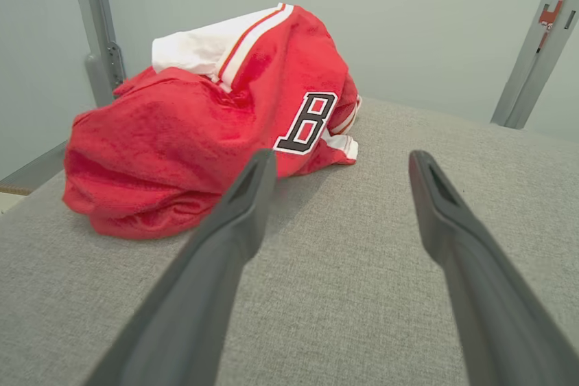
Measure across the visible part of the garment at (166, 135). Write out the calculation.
Actual span ≈ 21.4 cm
Edges: (67, 175), (346, 64)
Span in pixels = √((346 - 67)² + (175 - 64)²) = 300 px
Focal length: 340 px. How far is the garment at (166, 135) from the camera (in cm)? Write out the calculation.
Distance from the camera = focal length × actual span / span in pixels = 340 × 21.4 / 300 = 24.3 cm
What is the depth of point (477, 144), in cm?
38.8
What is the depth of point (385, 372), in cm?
17.9
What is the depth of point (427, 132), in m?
0.395
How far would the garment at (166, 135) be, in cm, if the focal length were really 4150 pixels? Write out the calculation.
Distance from the camera = focal length × actual span / span in pixels = 4150 × 21.4 / 300 = 296.0 cm
